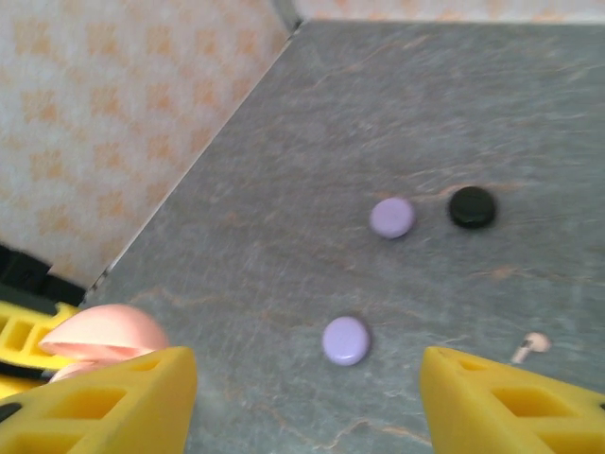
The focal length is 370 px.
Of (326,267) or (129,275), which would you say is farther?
(129,275)

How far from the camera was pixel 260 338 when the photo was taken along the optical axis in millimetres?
445

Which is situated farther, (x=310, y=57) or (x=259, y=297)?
(x=310, y=57)

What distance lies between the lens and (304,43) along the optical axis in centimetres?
72.2

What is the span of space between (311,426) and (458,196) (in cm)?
28.4

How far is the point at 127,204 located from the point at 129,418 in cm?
73.1

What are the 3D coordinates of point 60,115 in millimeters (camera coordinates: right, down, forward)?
(-395, -174, 589)

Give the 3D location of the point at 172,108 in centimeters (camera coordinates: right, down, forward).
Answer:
(-25.9, -22.4, 71.3)

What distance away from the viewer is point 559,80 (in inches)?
17.00

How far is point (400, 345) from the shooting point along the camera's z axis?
36.9cm

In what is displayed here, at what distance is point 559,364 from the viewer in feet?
0.999

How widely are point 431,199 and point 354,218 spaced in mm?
95

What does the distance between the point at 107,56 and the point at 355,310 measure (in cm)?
57.0

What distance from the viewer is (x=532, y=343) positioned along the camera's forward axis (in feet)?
1.045

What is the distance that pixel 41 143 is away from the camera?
583 millimetres

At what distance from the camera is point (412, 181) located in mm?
456

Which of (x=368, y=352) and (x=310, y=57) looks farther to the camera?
(x=310, y=57)
